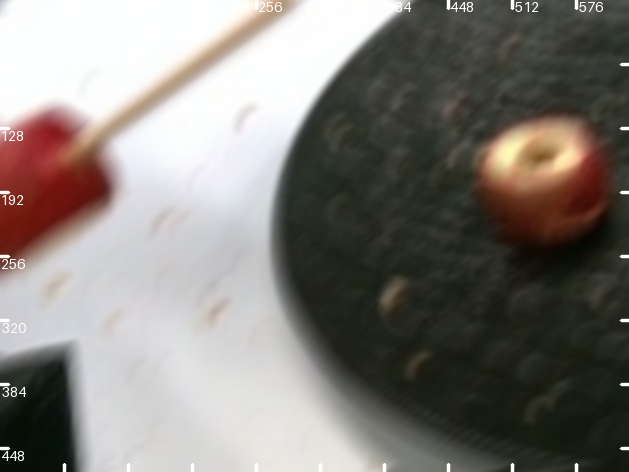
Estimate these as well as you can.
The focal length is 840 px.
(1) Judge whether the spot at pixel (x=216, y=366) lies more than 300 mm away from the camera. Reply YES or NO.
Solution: NO
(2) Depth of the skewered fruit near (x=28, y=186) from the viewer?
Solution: Depth: 150 mm.
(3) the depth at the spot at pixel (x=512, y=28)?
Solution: 261 mm from the camera.
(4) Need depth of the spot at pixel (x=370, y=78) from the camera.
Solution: That's 262 mm.
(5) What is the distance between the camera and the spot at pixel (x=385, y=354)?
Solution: About 182 mm from the camera.
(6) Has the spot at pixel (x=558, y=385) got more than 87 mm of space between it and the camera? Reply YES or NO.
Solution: YES
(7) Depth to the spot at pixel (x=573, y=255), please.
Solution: Roughly 194 mm.
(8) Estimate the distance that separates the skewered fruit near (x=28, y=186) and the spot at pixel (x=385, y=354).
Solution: Approximately 80 mm.
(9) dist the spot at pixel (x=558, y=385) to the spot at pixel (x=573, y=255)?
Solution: Roughly 42 mm.
